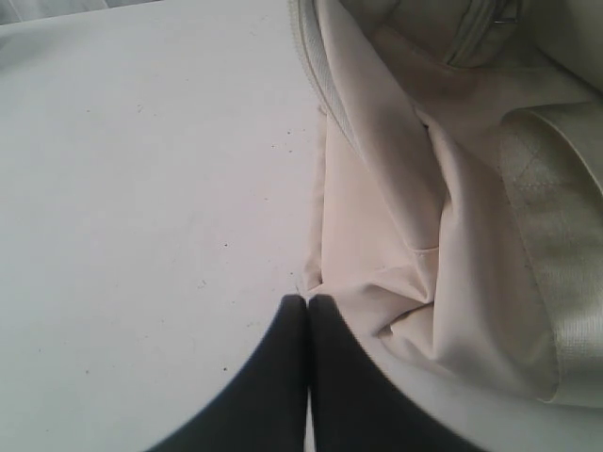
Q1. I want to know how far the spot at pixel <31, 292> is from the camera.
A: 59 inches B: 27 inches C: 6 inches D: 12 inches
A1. D

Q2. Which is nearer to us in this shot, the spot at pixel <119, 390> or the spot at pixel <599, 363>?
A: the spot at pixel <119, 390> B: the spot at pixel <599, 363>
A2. B

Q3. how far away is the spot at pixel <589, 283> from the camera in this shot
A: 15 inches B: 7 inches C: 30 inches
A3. B

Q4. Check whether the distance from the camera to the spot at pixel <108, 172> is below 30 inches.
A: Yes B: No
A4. A

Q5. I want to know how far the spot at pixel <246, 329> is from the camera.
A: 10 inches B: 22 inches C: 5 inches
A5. A

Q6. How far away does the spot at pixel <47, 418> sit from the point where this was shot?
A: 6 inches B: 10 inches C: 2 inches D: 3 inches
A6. B

